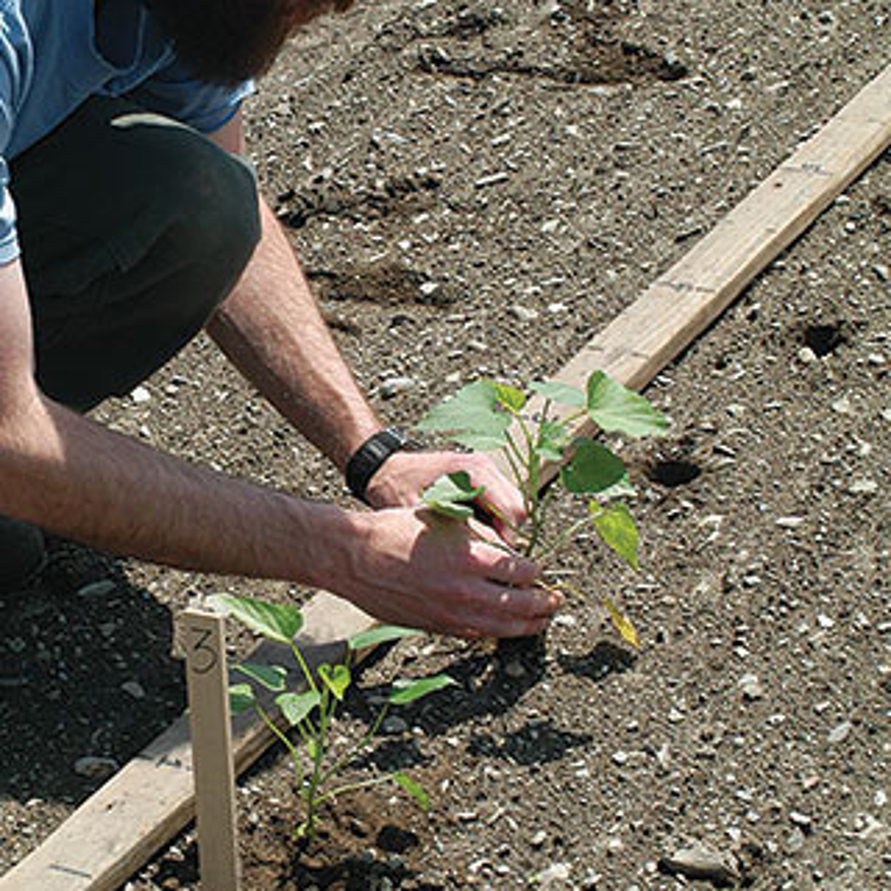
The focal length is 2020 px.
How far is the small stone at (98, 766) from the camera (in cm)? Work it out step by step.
Edges: (73, 767), (118, 769)
Real size ≈ 5.9 cm
Apparent size = √((118 - 73)² + (769 - 767)²) = 45 px
Depth = focal length · real size / apparent size = 2020 · 5.9 / 45 = 264.8 cm
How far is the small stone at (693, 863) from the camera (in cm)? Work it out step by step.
Edges: (659, 858), (739, 875)
Real size ≈ 9.8 cm
Apparent size = √((739 - 659)² + (875 - 858)²) = 82 px
Depth = focal length · real size / apparent size = 2020 · 9.8 / 82 = 241.4 cm
